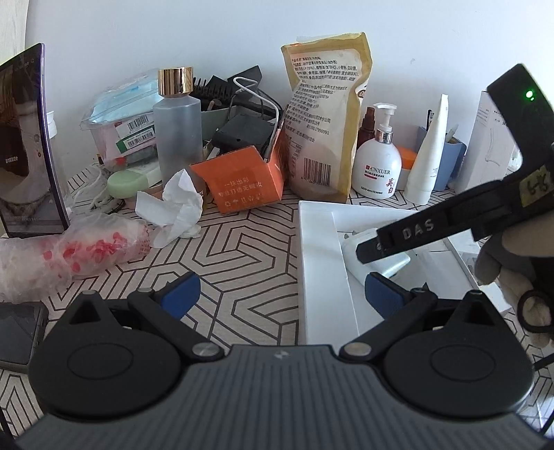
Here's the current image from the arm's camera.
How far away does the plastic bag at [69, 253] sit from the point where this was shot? ~194 mm
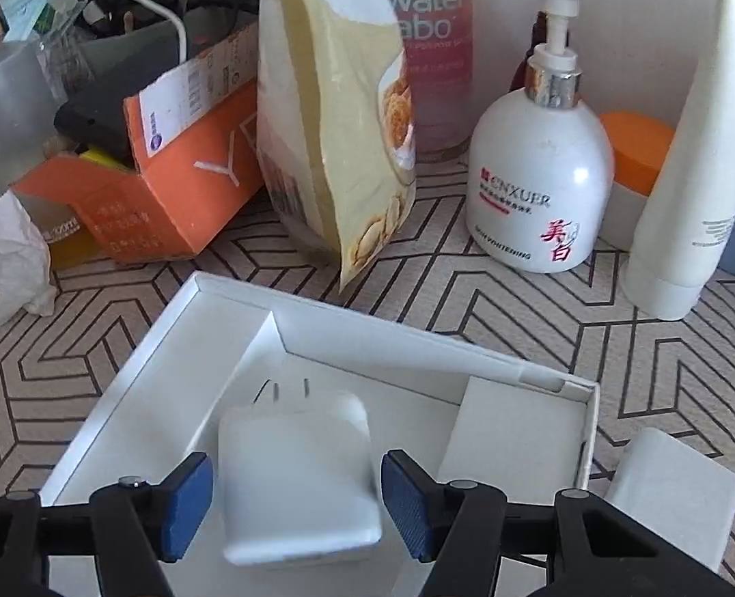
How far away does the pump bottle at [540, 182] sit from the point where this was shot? ~224 mm
